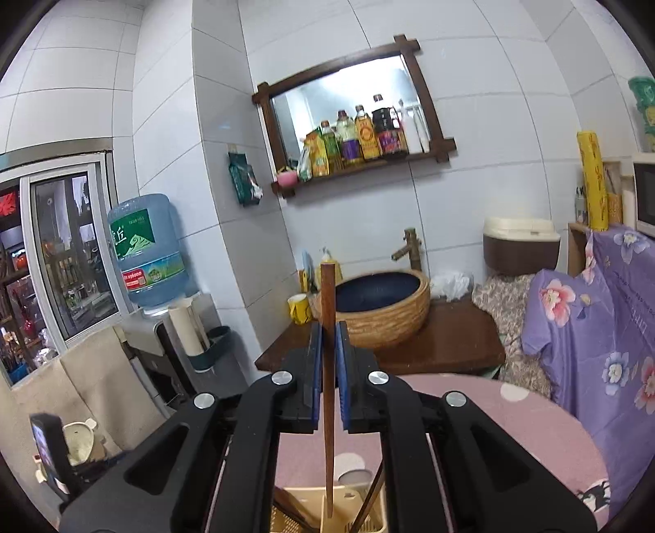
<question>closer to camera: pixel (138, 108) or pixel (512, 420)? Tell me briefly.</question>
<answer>Pixel (512, 420) is closer.</answer>
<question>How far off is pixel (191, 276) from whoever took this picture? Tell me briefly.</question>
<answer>About 87.7 cm.</answer>
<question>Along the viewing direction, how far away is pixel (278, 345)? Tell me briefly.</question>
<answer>Maybe 88.6 cm.</answer>
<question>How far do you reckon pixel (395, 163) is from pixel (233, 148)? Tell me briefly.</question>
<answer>Looks like 60.6 cm.</answer>
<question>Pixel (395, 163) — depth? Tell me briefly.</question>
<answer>82.6 cm.</answer>
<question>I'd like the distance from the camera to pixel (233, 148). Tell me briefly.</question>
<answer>The depth is 84.2 cm.</answer>
